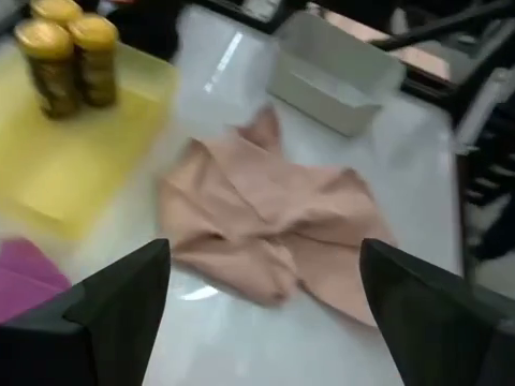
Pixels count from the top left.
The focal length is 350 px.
Distance check: which is farther from the gripper's fingertips, the yellow-lidded spice jar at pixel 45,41 or the pink cloth at pixel 269,219?
Answer: yellow-lidded spice jar
Is the gap between the gripper fingertips and the yellow tray at pixel 40,167 at most 200 mm, measured in a straight line?
Answer: No.
